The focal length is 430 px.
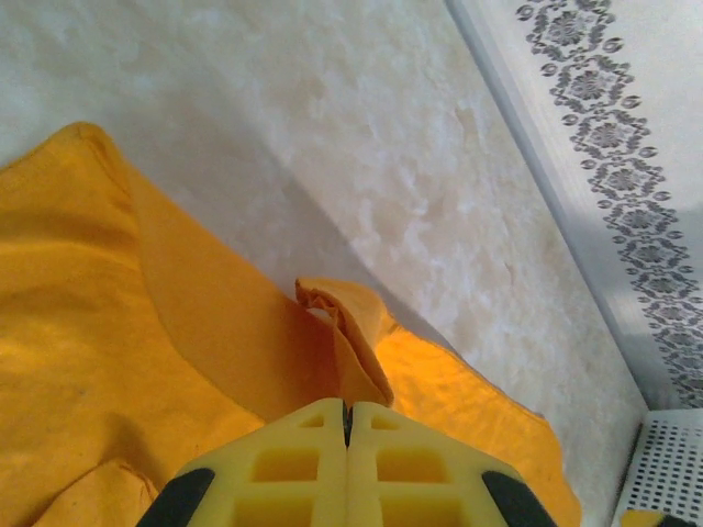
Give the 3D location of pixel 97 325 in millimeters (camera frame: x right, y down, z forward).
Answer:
(-115, 27, 199)

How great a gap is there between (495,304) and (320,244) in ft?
0.71

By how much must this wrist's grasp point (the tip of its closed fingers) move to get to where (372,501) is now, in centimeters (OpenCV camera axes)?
(0.3, -0.3, -3.7)

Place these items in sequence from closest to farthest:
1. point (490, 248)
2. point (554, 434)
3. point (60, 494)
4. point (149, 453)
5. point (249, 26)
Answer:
point (60, 494) → point (149, 453) → point (249, 26) → point (490, 248) → point (554, 434)

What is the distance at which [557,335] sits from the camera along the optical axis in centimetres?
50.3

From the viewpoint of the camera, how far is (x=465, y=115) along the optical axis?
15.61 inches

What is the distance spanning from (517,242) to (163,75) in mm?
365

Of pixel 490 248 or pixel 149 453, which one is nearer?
pixel 149 453

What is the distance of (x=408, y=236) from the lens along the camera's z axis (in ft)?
1.12

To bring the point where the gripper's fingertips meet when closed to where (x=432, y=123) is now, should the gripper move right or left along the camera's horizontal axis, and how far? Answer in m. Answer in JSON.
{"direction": "right", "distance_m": 0.074}

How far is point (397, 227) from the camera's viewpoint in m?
0.33

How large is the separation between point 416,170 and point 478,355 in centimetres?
17.9

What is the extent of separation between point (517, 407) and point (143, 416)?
1.192 ft

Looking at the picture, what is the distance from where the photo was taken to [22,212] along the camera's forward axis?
18.1cm

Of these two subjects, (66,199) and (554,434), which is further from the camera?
(554,434)

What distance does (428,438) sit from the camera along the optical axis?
7.4 centimetres

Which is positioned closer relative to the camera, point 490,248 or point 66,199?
point 66,199

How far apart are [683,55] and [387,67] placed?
0.821 feet

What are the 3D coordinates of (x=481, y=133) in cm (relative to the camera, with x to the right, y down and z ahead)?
(13.2, -12.8, 41.3)

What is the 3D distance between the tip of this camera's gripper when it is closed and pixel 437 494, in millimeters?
37

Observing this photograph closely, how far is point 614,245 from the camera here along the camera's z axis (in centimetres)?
53.5

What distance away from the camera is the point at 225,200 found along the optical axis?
24.5cm

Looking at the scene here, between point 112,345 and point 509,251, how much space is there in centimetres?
36.8

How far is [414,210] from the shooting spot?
348mm

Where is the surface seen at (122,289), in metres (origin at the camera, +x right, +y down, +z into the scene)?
(-0.107, 0.011, 0.207)

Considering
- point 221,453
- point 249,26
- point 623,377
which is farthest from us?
point 623,377

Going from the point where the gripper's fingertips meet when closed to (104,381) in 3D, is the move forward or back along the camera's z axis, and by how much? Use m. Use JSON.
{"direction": "forward", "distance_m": 0.105}
